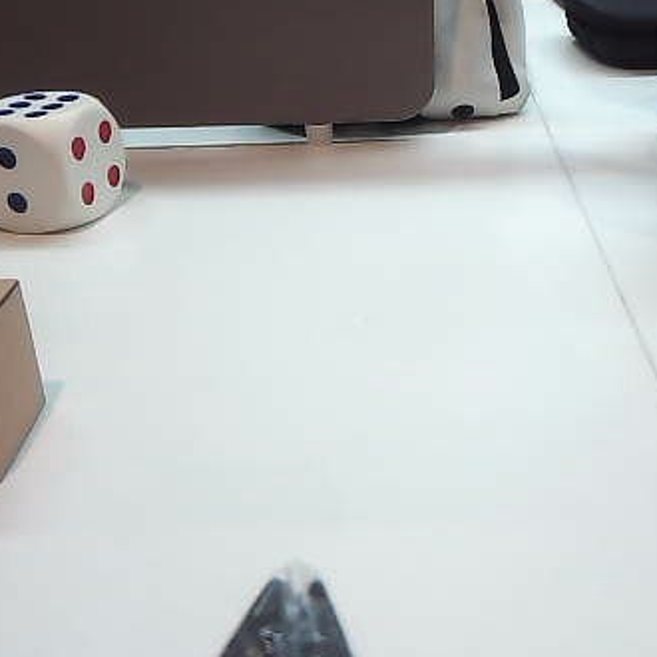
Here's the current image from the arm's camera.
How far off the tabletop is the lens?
246 mm
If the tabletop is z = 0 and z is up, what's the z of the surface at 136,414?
0 mm
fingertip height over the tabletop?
174 mm
